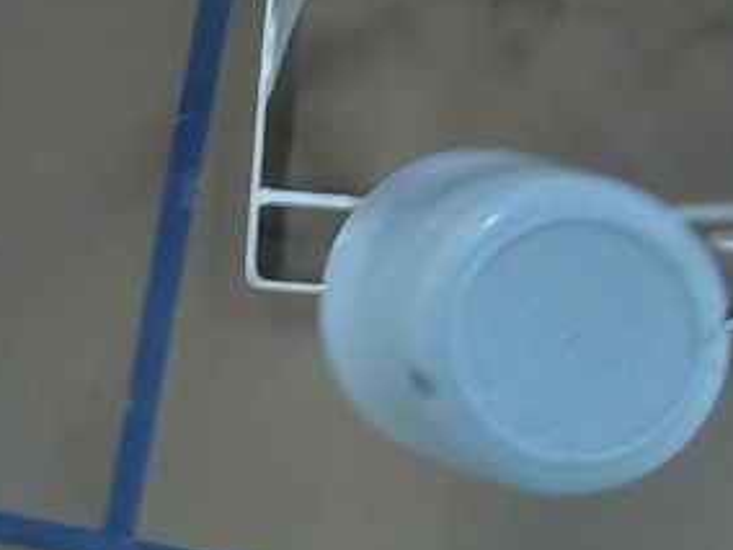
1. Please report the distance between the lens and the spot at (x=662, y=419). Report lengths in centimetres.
around 21.6 cm
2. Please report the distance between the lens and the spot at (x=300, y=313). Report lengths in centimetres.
around 36.5 cm
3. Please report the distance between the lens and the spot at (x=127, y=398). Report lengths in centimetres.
around 35.9 cm
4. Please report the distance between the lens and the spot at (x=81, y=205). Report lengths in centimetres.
around 35.8 cm
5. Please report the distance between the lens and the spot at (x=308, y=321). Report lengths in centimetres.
around 36.6 cm
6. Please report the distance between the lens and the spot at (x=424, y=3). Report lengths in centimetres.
around 36.9 cm
